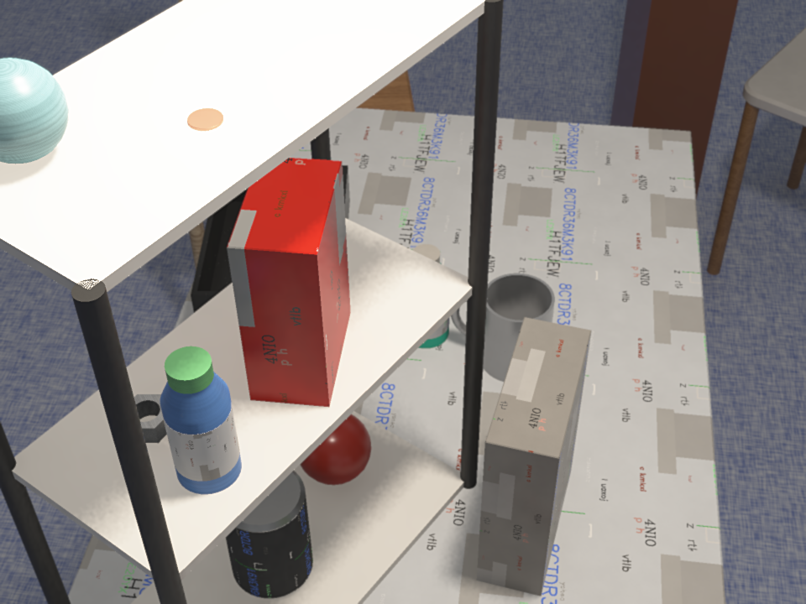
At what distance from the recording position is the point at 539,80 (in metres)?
3.015

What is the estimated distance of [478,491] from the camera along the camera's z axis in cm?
112.7

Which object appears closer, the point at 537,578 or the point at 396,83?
the point at 537,578

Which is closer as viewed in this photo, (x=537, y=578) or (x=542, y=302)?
(x=537, y=578)

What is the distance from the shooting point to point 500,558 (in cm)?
101.8

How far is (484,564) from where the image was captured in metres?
1.031

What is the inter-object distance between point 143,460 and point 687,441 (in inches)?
26.80

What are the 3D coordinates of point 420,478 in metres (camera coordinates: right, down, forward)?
(0.017, 0.173, 1.127)

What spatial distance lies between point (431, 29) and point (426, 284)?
0.263 metres

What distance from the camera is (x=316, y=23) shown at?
74.5 centimetres

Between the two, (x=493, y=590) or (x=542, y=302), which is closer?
(x=493, y=590)

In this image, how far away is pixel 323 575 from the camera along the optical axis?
1.049m

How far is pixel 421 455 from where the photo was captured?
1.149 meters

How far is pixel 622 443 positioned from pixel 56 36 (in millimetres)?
2511

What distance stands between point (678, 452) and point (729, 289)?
134.5 centimetres

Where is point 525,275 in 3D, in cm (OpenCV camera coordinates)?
(12.9, -2.8, 121.6)

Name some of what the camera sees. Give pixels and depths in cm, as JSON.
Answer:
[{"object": "bottle", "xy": [200, 423], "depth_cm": 74.4}, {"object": "can", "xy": [274, 543], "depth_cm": 97.1}]

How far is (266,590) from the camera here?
1018 mm
